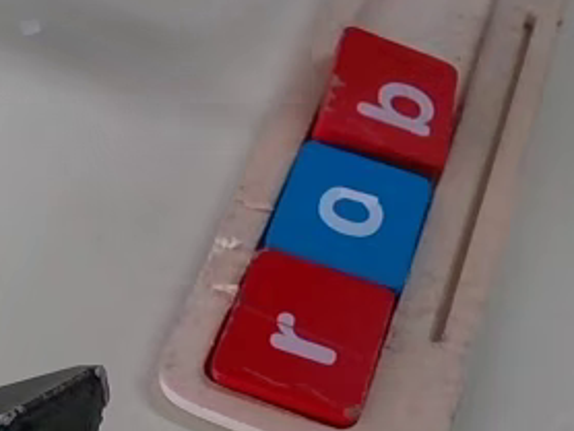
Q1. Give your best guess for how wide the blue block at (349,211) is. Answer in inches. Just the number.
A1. 1

